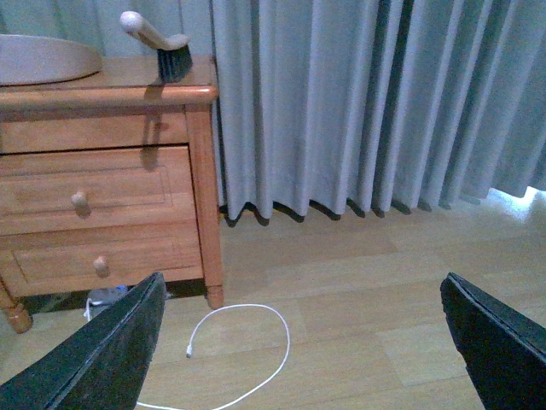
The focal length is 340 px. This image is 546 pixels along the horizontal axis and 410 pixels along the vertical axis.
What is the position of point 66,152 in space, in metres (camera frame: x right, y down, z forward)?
(-0.333, -0.091, 0.545)

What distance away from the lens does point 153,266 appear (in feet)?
2.23

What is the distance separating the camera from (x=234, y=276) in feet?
3.06

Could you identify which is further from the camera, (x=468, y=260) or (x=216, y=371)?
(x=468, y=260)

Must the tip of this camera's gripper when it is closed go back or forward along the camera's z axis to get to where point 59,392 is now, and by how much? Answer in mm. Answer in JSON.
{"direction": "back", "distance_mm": 41}

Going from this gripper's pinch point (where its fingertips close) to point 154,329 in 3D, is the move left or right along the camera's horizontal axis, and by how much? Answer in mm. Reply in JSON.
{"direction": "left", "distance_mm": 41}

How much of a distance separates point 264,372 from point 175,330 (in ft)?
0.76

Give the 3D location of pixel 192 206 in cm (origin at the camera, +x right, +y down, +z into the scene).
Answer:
(-15.0, -0.5, 63.0)

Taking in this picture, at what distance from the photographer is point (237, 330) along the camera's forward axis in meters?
0.76

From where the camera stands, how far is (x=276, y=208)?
121.2 centimetres

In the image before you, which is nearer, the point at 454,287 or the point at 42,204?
the point at 454,287

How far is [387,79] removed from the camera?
2.859 feet

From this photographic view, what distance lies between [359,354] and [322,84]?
65.3 centimetres

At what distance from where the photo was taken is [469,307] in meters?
0.09

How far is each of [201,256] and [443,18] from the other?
81.0cm

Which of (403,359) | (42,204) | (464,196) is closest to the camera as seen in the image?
(42,204)

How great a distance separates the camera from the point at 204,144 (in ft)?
1.87

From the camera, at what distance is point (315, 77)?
846mm

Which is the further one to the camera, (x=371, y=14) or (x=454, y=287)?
(x=371, y=14)

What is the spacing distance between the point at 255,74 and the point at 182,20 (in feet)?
0.68

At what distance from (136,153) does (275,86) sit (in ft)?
1.47

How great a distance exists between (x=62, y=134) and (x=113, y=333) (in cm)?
56.1

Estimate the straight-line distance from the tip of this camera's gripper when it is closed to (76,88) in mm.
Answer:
538

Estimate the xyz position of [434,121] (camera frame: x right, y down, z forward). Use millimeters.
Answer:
(442, -239, 925)

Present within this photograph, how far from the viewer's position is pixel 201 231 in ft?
2.16

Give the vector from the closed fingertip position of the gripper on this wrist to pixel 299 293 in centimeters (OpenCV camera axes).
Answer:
(5.9, 19.7, 78.3)

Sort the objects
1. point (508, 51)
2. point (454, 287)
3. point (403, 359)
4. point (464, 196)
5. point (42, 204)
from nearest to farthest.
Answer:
point (454, 287) → point (42, 204) → point (403, 359) → point (508, 51) → point (464, 196)
